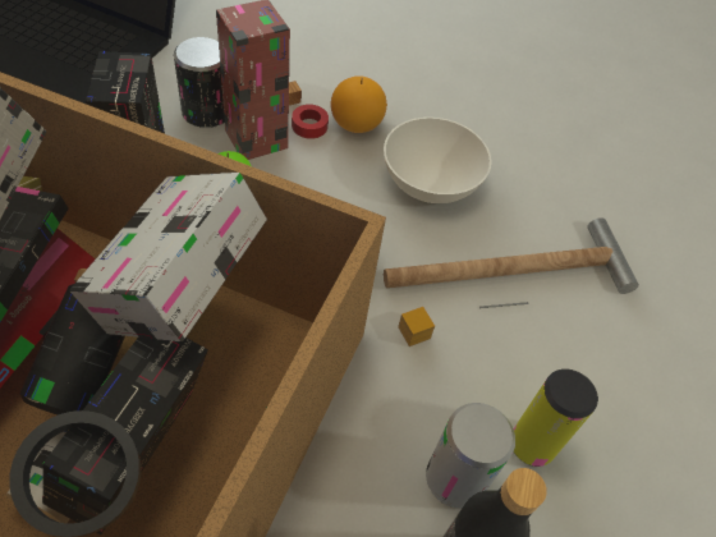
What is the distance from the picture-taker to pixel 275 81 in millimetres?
920

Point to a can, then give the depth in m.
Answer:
[469,453], 0.645 m

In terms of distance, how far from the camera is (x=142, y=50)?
1.113 meters

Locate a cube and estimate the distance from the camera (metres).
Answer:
(416, 326), 0.831 metres

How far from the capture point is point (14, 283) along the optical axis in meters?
0.695

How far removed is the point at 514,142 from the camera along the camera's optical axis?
1.083 metres

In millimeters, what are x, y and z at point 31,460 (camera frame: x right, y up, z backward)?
(-259, -153, -556)

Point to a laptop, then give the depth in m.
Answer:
(63, 19), 1.138 m

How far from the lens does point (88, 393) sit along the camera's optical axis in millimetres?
655

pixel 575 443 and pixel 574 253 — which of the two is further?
pixel 574 253

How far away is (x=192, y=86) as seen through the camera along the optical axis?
974 millimetres

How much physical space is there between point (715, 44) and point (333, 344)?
105.2cm

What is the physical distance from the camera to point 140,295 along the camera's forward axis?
57.4 centimetres

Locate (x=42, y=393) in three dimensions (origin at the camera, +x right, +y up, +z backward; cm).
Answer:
(-28.6, -11.3, -63.5)

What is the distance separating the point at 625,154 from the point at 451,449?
25.60 inches

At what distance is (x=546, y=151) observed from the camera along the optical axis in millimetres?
1078

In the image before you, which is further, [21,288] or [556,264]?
[556,264]

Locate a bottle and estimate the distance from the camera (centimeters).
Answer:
(490, 528), 55.8 centimeters

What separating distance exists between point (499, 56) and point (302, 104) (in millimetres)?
367

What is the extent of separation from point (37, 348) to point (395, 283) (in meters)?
0.427

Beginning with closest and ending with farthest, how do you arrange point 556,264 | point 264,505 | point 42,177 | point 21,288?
1. point 264,505
2. point 21,288
3. point 42,177
4. point 556,264
